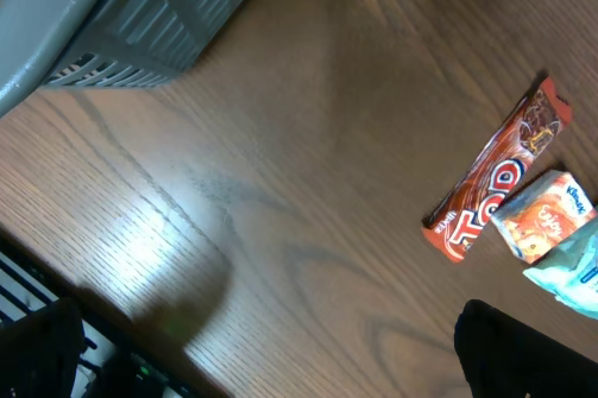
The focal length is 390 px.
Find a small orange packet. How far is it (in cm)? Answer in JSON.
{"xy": [539, 219], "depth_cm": 33.4}
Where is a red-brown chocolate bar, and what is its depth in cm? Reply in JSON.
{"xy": [539, 118], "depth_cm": 33.6}
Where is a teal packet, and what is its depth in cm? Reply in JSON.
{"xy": [580, 266], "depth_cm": 33.6}
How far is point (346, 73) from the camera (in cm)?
35.2
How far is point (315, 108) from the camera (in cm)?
35.6
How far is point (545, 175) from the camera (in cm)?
35.0
